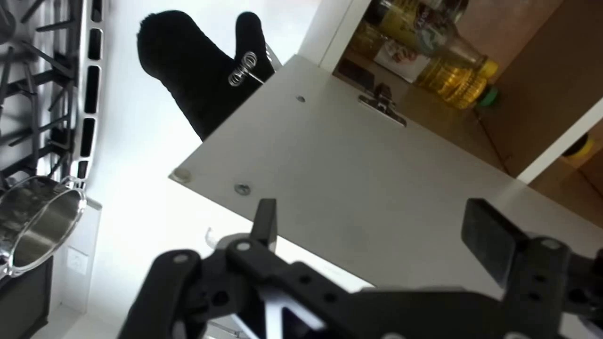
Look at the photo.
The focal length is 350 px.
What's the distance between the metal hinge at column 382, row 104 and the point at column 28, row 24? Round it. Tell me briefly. 67 cm or so.
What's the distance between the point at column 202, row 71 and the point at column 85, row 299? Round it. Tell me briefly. 137 cm or so.
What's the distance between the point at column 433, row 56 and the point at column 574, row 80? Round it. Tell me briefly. 18 cm or so.
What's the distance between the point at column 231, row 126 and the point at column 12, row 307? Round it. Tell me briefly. 134 cm or so.
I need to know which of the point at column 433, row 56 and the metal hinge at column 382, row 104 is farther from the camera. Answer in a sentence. The point at column 433, row 56 sits farther back.
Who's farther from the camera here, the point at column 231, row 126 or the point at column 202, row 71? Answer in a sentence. I'd go with the point at column 202, row 71.
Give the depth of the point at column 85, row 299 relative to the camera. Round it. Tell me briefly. Maybe 141 cm.
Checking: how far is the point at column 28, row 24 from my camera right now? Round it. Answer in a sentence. That's 64 cm.
